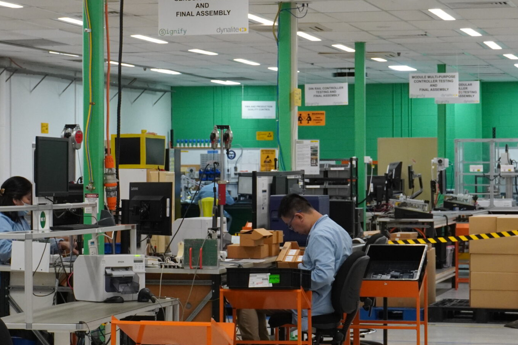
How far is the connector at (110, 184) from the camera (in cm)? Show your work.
Edges: (109, 148), (109, 210)
Actual size ≈ 36.8 cm
Apparent size = 210 - 148 = 62 px
Focal length ≈ 1740 px
Depth = focal length × actual size / apparent size = 1740 × 36.8 / 62 = 1032.8 cm
